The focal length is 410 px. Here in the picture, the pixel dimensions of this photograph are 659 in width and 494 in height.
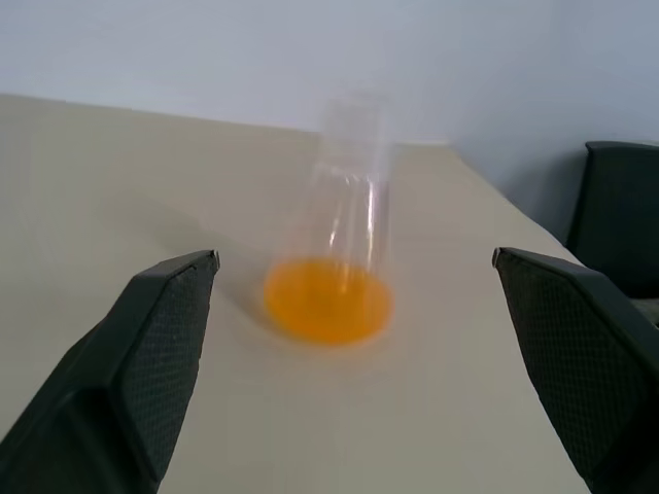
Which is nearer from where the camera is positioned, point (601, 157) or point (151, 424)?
point (151, 424)

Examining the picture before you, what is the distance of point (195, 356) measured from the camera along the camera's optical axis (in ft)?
0.282

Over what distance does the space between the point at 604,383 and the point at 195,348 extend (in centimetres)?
7.5

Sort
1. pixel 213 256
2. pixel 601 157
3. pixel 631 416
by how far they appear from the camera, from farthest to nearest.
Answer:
1. pixel 601 157
2. pixel 213 256
3. pixel 631 416

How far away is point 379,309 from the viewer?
0.322 m

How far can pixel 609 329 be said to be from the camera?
0.063 meters

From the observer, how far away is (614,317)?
63mm

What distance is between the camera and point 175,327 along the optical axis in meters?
0.074

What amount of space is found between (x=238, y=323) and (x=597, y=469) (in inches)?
10.18

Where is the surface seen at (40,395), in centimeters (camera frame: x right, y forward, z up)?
(-3.9, 5.5, -2.1)

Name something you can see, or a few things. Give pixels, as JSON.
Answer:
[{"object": "dark chair", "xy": [618, 207]}]

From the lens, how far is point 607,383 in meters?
0.063

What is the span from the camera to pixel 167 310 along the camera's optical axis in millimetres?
70

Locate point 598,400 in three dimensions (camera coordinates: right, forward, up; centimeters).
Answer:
(4.4, 6.4, -2.5)

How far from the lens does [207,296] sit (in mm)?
95

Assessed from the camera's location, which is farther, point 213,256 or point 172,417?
point 213,256

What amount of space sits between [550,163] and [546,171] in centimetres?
2.0

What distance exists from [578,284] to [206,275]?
76 millimetres
